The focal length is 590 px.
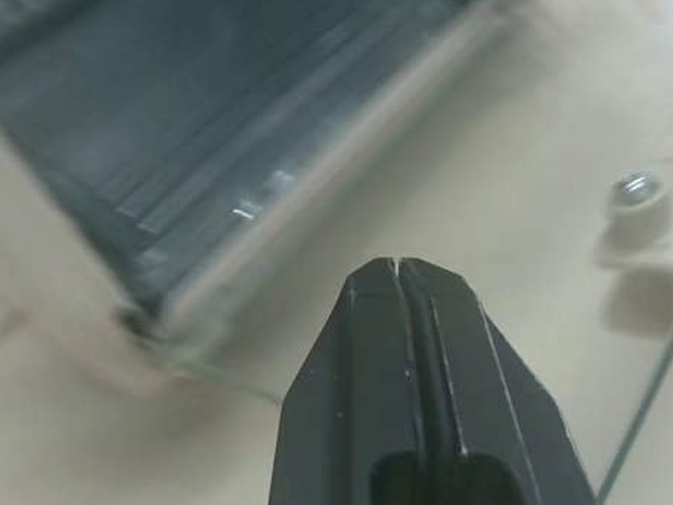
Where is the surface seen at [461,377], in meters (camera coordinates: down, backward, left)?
(0.014, -0.065, -0.014)

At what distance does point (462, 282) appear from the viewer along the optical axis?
0.08 meters

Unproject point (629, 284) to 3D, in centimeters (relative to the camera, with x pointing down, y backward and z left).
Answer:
(1.1, -20.2, -10.4)

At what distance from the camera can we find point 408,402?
0.06 metres

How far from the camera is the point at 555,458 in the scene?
0.06 m

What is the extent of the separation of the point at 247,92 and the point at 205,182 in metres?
0.06

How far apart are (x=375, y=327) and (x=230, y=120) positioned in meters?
0.22

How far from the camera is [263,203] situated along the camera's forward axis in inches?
8.67

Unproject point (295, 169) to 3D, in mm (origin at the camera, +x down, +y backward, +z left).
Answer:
(-33, -233, 16)

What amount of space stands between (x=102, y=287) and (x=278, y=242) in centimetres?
6.1

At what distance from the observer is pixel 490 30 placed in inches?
11.47

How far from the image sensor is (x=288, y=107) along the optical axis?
0.27 metres

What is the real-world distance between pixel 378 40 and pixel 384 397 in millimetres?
262

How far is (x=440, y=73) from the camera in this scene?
0.27m

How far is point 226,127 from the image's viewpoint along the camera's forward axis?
0.878ft

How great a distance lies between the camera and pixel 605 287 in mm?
204

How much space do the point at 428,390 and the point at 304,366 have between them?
1.6cm
